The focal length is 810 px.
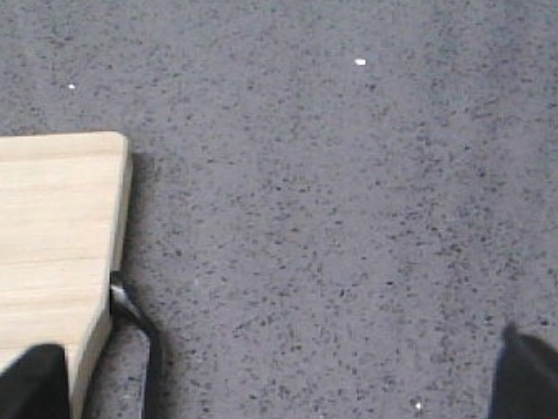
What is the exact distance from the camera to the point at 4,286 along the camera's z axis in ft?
1.017

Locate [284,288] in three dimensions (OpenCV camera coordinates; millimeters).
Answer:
(2, 32, 327)

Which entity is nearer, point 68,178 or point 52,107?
point 68,178

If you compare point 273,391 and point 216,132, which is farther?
point 216,132

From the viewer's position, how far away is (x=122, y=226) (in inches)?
13.33

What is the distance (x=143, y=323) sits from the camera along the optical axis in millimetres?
304

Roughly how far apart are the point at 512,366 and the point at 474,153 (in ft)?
0.930

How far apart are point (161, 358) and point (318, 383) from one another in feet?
0.193

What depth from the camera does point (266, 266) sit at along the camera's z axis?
33.5 centimetres

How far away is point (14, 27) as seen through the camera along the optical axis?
0.471 meters

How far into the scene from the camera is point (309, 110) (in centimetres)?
40.7

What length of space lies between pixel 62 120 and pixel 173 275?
0.122m

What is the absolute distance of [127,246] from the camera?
0.346 m

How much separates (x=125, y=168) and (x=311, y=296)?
0.101m

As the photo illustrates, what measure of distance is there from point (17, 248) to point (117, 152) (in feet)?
0.209

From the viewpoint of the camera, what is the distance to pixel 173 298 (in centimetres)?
32.6

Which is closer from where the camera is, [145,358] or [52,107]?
[145,358]

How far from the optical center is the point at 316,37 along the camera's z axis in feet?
1.485

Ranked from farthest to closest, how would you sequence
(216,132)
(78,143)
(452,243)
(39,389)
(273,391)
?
(216,132) > (78,143) > (452,243) > (273,391) > (39,389)

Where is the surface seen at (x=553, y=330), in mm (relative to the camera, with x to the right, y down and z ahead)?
(104, 45, 308)

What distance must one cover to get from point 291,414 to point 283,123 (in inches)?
6.31

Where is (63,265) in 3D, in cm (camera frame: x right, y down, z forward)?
(-8.3, 2.1, 31.7)

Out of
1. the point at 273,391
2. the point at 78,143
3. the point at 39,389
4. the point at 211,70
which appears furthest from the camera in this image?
the point at 211,70
